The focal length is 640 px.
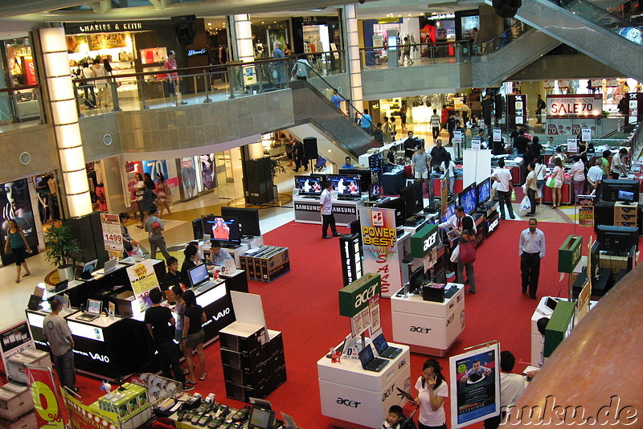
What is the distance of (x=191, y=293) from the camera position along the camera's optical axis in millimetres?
9148

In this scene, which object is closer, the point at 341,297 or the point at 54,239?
the point at 341,297

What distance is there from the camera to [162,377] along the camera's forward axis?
29.1 feet

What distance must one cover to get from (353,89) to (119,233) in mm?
14349

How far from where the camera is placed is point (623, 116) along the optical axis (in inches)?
926

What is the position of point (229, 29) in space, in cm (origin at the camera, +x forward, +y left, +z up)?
(2048, 294, 591)

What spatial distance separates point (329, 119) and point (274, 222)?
452cm

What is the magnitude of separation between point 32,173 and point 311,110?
9052 mm

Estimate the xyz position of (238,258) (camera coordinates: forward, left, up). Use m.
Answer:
(13.79, 1.79, -0.94)

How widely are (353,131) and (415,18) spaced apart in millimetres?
19923

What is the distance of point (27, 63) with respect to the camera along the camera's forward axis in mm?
19656

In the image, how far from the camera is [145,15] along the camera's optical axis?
50.3 feet

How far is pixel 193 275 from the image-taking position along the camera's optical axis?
10.6m

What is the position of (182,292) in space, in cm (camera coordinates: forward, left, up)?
(987, 213, -120)

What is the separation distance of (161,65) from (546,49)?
577 inches

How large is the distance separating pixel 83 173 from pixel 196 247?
454 cm

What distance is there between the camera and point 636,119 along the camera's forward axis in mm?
23516

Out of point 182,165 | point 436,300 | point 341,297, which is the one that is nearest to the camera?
point 341,297

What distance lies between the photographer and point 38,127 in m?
13.6

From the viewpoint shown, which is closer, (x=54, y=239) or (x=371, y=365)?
(x=371, y=365)

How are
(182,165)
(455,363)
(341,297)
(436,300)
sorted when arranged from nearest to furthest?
(455,363)
(341,297)
(436,300)
(182,165)

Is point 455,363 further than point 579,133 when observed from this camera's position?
No

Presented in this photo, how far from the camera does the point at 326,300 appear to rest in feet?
39.7
